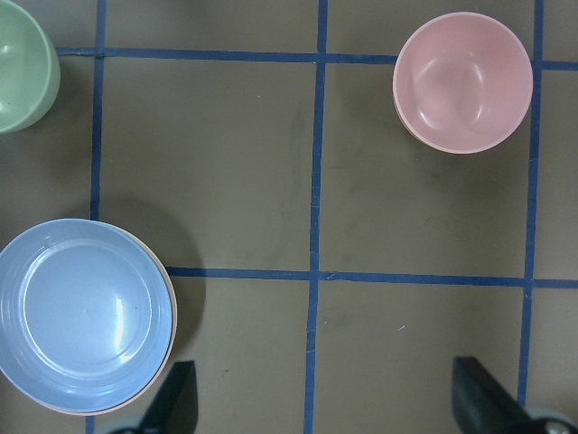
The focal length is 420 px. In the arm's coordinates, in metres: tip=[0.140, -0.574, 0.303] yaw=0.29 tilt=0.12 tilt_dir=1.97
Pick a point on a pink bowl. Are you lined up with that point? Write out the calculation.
Pink bowl: pixel (462, 72)
Where the gripper would land: (307, 277)
Error right in the picture ≈ 0.171 m
Error up in the picture ≈ 0.219 m
Picture right, in the arm's axes = (cos(yaw), sin(yaw)) = (cos(0.29), sin(0.29)) = (0.958, 0.286)
Picture up, in the arm's axes = (-sin(yaw), cos(yaw)) = (-0.286, 0.958)
Move = error right · picture right + error up · picture up = 0.171 · (0.958, 0.286) + 0.219 · (-0.286, 0.958) = (0.101, 0.259) m
Goal = tip + move = (0.140, -0.574) + (0.101, 0.259) = (0.241, -0.315) m
Distance to move = √(0.101² + 0.259²) = 0.278 m
Lined up (within 0.02 m)? 0.278 ≥ 0.02, so no
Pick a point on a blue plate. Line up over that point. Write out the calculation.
Blue plate: pixel (88, 309)
Where the gripper would land: (307, 277)
Error right in the picture ≈ -0.244 m
Error up in the picture ≈ -0.031 m
Picture right, in the arm's axes = (cos(yaw), sin(yaw)) = (cos(0.29), sin(0.29)) = (0.958, 0.286)
Picture up, in the arm's axes = (-sin(yaw), cos(yaw)) = (-0.286, 0.958)
Move = error right · picture right + error up · picture up = -0.244 · (0.958, 0.286) + (-0.031) · (-0.286, 0.958) = (-0.225, -0.099) m
Goal = tip + move = (0.140, -0.574) + (-0.225, -0.099) = (-0.085, -0.673) m
Distance to move = √((-0.225)² + (-0.099)²) = 0.246 m
Lined up already (within 0.02 m)? 0.246 ≥ 0.02, so no
